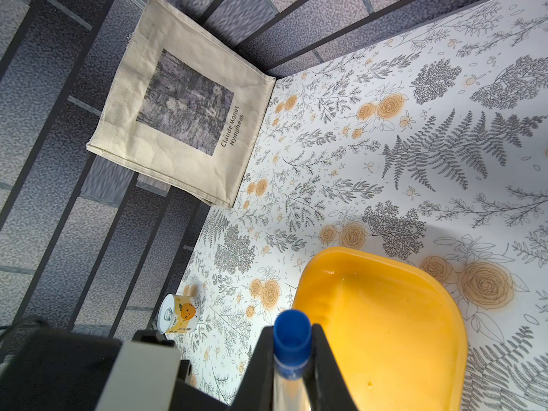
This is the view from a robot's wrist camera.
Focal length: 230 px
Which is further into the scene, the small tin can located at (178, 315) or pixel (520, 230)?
small tin can located at (178, 315)

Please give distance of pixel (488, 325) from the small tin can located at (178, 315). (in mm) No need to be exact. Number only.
508

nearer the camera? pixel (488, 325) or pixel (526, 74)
pixel (488, 325)

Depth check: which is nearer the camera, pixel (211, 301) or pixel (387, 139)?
pixel (387, 139)

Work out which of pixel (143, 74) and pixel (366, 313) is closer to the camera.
pixel (366, 313)

